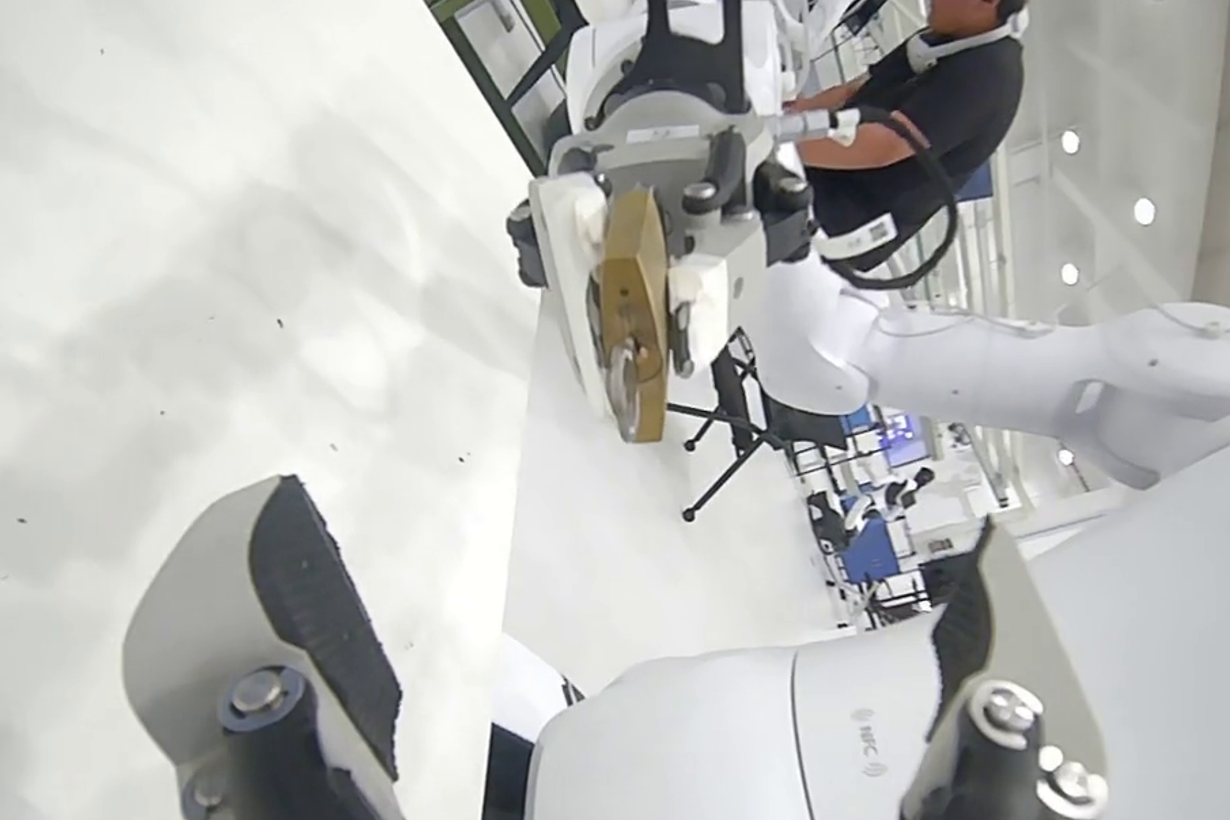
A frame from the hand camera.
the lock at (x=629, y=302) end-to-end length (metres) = 0.05
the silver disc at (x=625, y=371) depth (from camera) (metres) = 0.14
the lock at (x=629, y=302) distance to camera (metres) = 0.13
